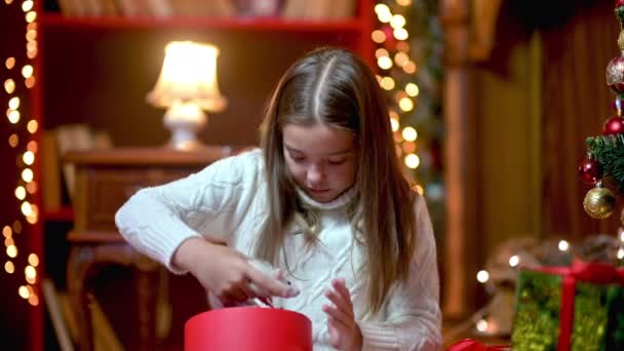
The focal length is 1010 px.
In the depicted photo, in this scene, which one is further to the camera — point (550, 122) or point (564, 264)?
point (550, 122)

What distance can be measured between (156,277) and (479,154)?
2231mm

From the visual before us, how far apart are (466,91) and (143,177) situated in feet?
7.11

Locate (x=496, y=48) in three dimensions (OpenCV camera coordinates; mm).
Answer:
(779, -536, 4258)

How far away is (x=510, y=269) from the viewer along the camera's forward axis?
3334 millimetres

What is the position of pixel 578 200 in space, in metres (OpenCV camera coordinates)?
(0.94, 0.09, 3.55)

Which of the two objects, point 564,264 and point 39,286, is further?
point 564,264

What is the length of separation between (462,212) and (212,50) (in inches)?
75.5

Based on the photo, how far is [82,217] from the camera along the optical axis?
96.7 inches

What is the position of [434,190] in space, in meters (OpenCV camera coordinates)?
(0.57, 0.07, 4.70)

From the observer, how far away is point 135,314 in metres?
3.06

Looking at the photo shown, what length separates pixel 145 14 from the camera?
2867 mm

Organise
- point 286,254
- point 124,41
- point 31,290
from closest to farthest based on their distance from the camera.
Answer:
point 286,254 < point 31,290 < point 124,41

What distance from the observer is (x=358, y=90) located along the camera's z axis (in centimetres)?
162

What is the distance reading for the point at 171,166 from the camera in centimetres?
250

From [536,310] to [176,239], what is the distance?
54 cm

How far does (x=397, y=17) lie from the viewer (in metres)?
3.33

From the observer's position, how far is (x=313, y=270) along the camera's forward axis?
176 cm

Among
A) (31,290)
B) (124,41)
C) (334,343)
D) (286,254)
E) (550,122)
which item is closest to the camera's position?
(334,343)

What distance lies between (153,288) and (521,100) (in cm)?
231

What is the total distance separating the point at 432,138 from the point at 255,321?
3.44m

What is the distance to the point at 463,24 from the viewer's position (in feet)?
14.2
